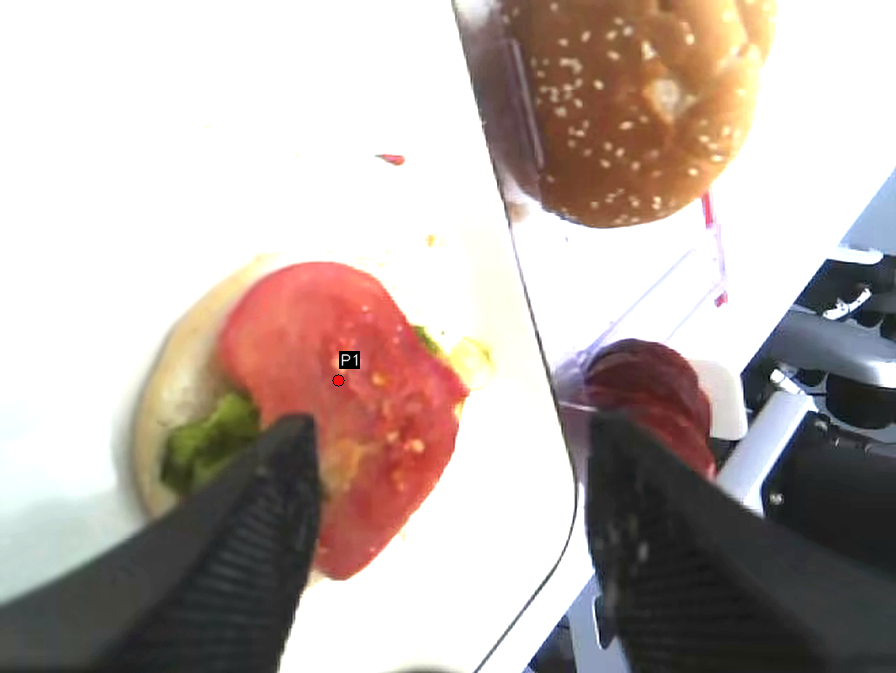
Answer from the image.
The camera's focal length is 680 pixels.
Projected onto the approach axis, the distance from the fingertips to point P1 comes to 0.044 m.
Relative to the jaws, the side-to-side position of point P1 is 0.027 m left.
